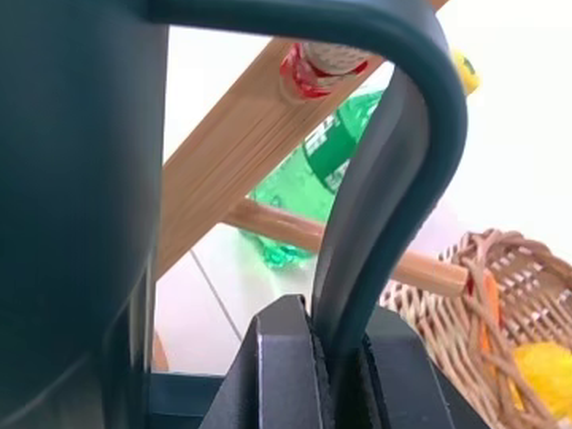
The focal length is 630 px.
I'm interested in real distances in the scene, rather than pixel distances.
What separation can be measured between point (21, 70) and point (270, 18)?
2.5 cm

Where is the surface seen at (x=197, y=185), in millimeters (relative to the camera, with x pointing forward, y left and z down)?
(179, 25, -8)

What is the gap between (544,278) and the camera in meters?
0.433

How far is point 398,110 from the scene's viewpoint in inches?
2.71

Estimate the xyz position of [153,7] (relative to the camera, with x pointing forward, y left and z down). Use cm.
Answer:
(6.2, 1.3, -2.0)

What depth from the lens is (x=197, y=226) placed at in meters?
0.191

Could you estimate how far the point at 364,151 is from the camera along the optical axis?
75 mm

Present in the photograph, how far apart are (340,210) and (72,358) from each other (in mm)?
38

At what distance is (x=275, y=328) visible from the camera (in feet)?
0.263

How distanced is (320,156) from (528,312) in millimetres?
208

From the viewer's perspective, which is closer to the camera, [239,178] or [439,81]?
[439,81]

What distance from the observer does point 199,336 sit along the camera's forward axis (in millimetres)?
338

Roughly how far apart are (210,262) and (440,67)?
12.98 inches

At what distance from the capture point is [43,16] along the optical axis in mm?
60

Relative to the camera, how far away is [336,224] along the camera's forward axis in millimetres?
81

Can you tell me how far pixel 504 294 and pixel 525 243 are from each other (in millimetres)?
43

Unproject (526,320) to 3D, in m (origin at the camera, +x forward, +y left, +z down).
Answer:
(0.446, -0.165, 0.074)

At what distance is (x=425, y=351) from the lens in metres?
0.076

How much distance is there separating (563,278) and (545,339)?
0.043 m

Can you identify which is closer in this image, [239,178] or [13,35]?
[13,35]
